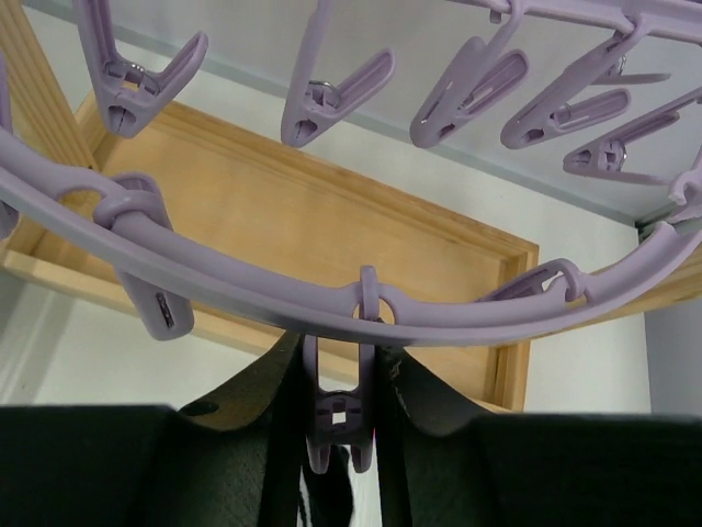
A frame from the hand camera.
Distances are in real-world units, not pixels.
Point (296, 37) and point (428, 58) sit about 16.6 centimeters from each other.
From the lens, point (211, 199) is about 51.2 centimeters away.
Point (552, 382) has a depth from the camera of 56.5 centimeters.
